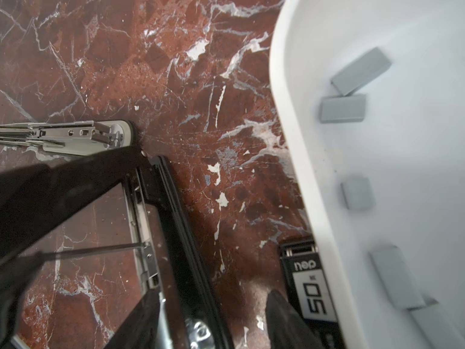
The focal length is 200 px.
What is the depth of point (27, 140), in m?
0.241
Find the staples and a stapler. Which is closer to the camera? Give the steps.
Staples: at (342, 108), depth ≈ 12.1 cm
Stapler: at (178, 225), depth ≈ 14.5 cm
Comparison: 12.1 < 14.5
Answer: staples
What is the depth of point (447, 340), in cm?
9.7
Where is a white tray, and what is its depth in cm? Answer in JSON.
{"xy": [294, 147], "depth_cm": 7.6}
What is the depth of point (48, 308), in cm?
24.7
